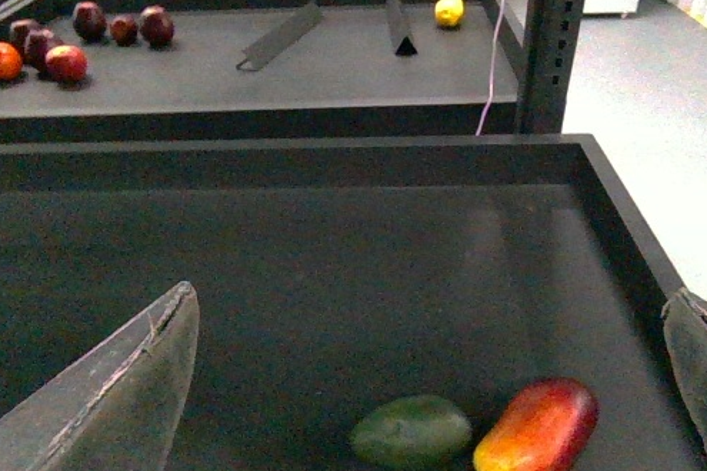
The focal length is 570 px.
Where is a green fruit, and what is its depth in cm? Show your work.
Pixel: (414, 430)
Endpoints: (350, 442), (468, 422)
Apparent size = √((468 - 350)² + (442 - 422)²) = 120 px
True size ≈ 10.0 cm
Distance from the camera = focal length × true size / apparent size = 570 × 10.0 / 120 = 47.5 cm
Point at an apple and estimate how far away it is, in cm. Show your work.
Pixel: (67, 64)
Endpoints: (67, 46), (67, 82)
Apparent size = 82 - 46 = 36 px
True size ≈ 7.5 cm
Distance from the camera = focal length × true size / apparent size = 570 × 7.5 / 36 = 118.8 cm
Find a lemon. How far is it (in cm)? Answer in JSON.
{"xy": [449, 9], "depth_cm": 137.4}
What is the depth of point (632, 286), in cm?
63.2
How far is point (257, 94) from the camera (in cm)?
110.6
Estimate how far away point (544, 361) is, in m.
0.572
